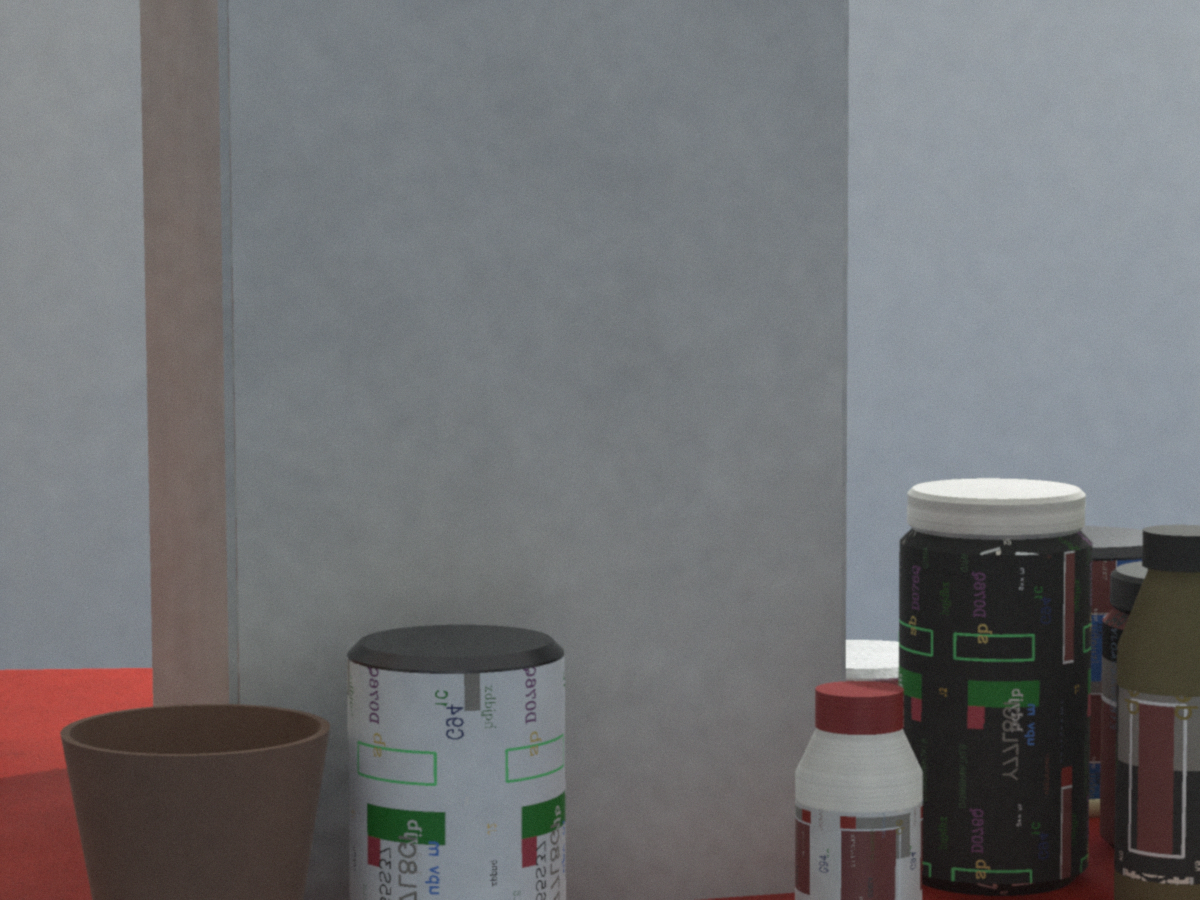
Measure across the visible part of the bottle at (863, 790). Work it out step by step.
True size: about 4.3 cm
Opposite edges: (795, 790), (922, 790)
Size in the image = 922 - 795 = 127 px
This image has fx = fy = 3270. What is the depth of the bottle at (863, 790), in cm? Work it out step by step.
Distance = focal length * true size / size in the image = 3270 * 4.3 / 127 = 110.7 cm
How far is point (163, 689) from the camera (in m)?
1.320
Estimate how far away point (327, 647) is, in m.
1.156
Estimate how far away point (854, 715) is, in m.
1.097
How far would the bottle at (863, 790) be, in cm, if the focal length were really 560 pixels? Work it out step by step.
Distance = focal length * true size / size in the image = 560 * 4.3 / 127 = 19.0 cm
